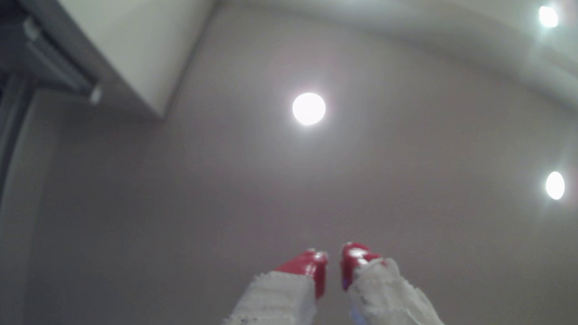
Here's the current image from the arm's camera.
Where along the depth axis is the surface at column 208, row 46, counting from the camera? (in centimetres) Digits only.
119.0
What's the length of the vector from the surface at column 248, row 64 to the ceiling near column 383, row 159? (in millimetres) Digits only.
493
